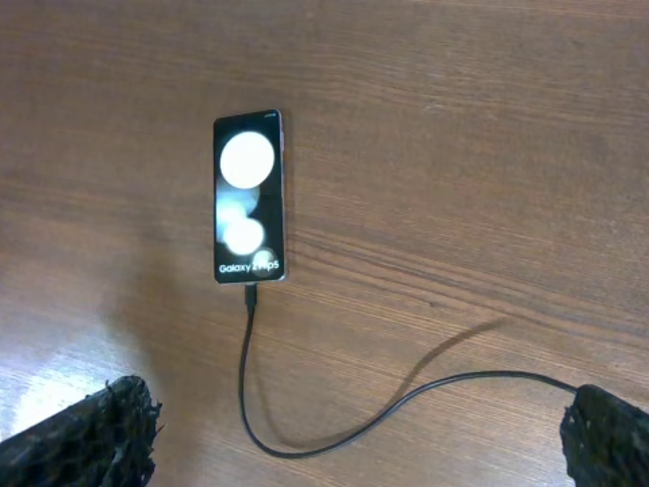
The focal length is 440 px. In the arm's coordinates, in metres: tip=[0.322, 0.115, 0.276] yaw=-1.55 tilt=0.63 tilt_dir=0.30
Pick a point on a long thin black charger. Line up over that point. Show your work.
Long thin black charger: at (513, 374)
Spot straight below the gripper: (429, 340)
Error right in the picture ≈ 0.065 m
Error up in the picture ≈ -0.025 m
Picture right, in the arm's axes = (cos(yaw), sin(yaw)) = (cos(-1.55), sin(-1.55)) = (0.021, -1.000)
Picture up, in the arm's axes = (-sin(yaw), cos(yaw)) = (1.000, 0.021)
Move = error right * picture right + error up * picture up = 0.065 * (0.021, -1.000) + (-0.025) * (1.000, 0.021) = (-0.024, -0.066) m
New position = tip + move = (0.322, 0.115) + (-0.024, -0.066) = (0.298, 0.049) m
Distance to move = sqrt((-0.024)^2 + (-0.066)^2) = 0.070 m
Lined up before the move (within 0.02 m)? 0.070 >= 0.02, so no
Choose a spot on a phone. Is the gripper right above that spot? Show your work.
Phone: at (249, 134)
Spot straight below the gripper: (429, 340)
Error right in the picture ≈ -0.169 m
Error up in the picture ≈ 0.193 m
Picture right, in the arm's axes = (cos(yaw), sin(yaw)) = (cos(-1.55), sin(-1.55)) = (0.021, -1.000)
Picture up, in the arm's axes = (-sin(yaw), cos(yaw)) = (1.000, 0.021)
Move = error right * picture right + error up * picture up = -0.169 * (0.021, -1.000) + 0.193 * (1.000, 0.021) = (0.189, 0.173) m
New position = tip + move = (0.322, 0.115) + (0.189, 0.173) = (0.511, 0.288) m
Distance to move = sqrt(0.189^2 + 0.173^2) = 0.256 m
Lined up (within 0.02 m)? 0.256 >= 0.02, so no
